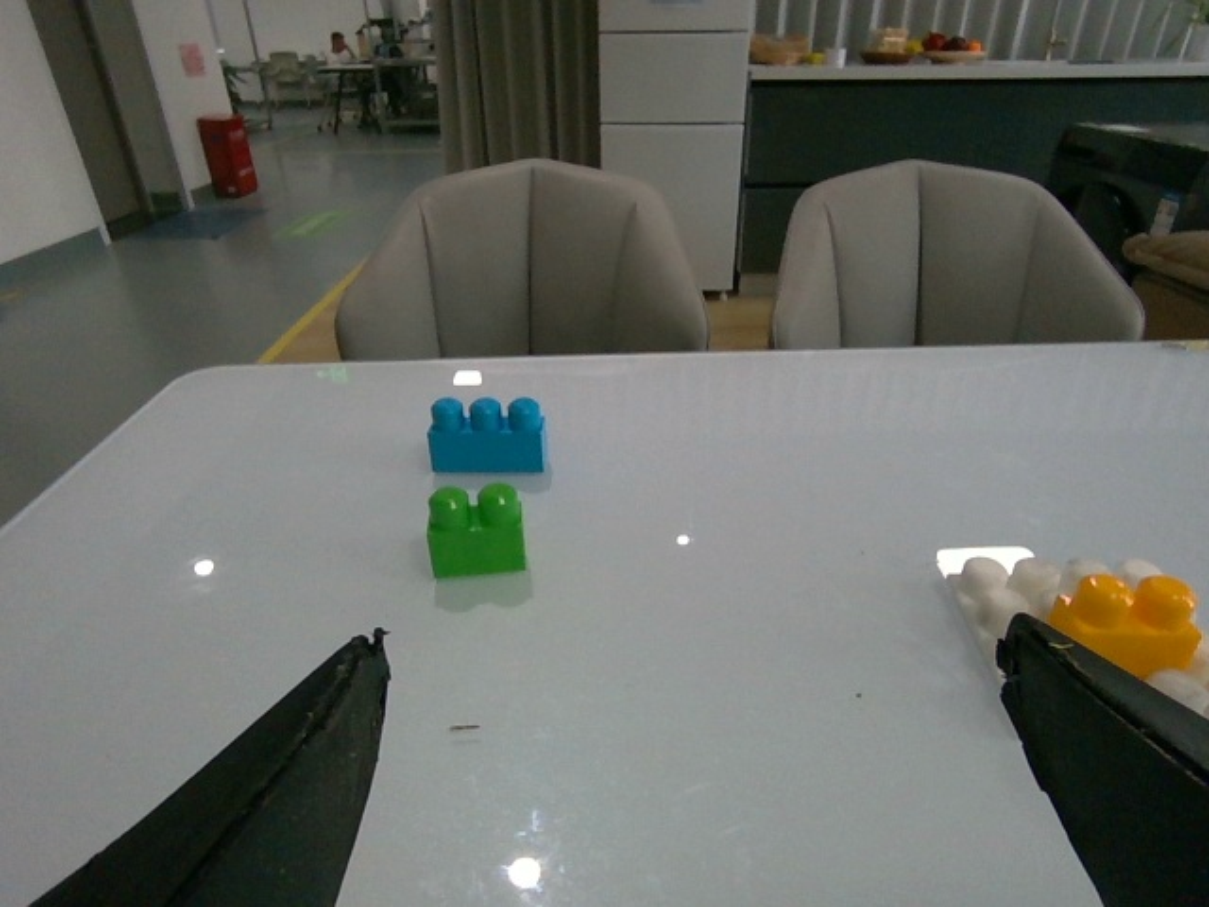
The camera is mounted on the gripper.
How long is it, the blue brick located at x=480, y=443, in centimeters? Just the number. 9.6
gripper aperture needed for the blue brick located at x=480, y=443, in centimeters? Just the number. 6.2
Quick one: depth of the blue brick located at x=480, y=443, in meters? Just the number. 0.624
